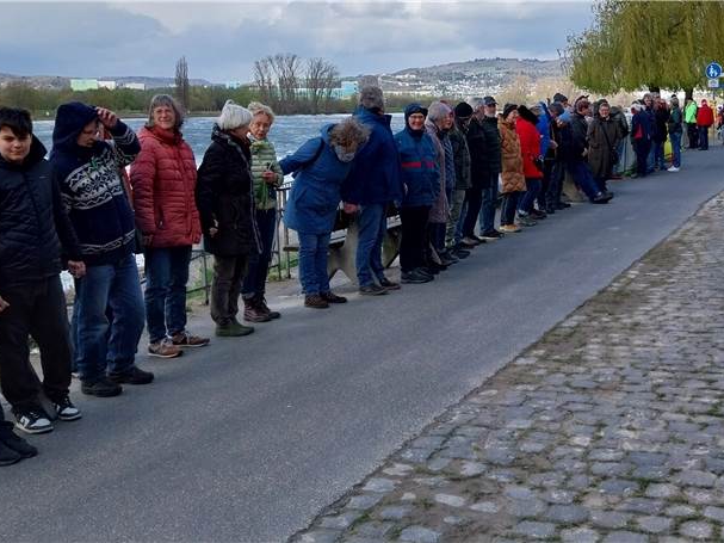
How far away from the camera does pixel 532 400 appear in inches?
253

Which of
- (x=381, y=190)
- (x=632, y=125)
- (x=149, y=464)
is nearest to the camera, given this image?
(x=149, y=464)

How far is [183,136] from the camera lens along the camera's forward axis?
25.9ft

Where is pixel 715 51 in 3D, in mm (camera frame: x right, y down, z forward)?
(12242, -7611, 37029)

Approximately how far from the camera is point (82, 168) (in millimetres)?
6516

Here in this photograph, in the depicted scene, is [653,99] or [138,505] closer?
[138,505]

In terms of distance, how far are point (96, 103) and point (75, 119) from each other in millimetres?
992

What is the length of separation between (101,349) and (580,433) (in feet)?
10.1

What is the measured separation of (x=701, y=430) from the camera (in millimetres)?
5710

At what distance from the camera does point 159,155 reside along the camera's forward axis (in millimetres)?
7535

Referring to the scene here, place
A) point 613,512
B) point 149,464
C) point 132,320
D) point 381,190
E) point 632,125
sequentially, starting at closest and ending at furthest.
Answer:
point 613,512
point 149,464
point 132,320
point 381,190
point 632,125

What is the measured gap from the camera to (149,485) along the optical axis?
5.16 m

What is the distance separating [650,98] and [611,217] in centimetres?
863

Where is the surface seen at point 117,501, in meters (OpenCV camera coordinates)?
(-1.13, 1.06, 4.94)

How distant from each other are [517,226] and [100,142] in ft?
30.6

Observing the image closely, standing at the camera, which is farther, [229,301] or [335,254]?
[335,254]

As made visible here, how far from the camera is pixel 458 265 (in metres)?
12.0

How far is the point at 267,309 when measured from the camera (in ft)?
30.5

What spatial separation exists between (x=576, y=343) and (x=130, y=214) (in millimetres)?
3368

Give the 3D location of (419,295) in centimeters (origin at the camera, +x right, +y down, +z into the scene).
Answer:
(55, 23, 1028)

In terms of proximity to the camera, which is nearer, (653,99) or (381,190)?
(381,190)

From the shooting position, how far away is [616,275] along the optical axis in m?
10.9

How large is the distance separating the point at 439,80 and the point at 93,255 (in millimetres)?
58276
